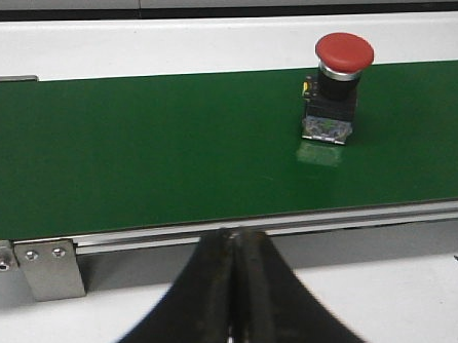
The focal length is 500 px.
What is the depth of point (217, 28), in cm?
60.1
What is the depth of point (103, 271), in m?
0.374
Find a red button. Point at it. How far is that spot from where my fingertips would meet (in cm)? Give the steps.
Where the fingertips would meet: at (231, 295), depth ≈ 11.6 cm
Red button: at (342, 51), depth ≈ 33.2 cm
Ahead = object depth − fingertip depth = 33.2 − 11.6 = 21.6 cm
Right of the fingertips ≈ 7.2 cm
Down from the fingertips ≈ -9.8 cm
Distance = √(ahead² + right² + down²) = √(21.6² + 7.2² + (-9.8)²) = 24.8 cm
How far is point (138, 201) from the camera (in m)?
0.330
